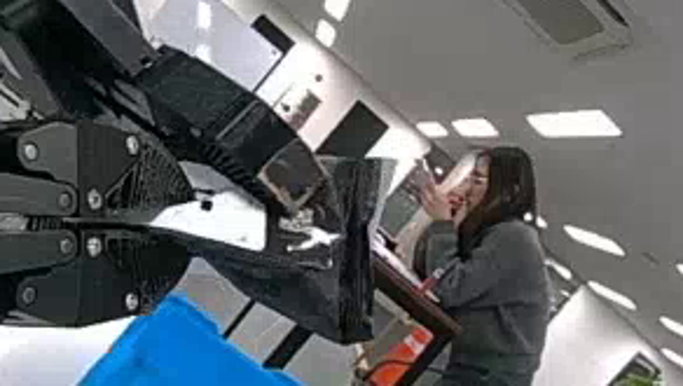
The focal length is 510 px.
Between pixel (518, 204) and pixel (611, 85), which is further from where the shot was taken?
That's pixel (611, 85).
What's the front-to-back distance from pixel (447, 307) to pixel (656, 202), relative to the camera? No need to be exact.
It's 2.7 meters deeper.
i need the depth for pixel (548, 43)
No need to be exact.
Pixel (548, 43) sits about 3.4 meters away.
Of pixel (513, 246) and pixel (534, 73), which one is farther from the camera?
It's pixel (534, 73).
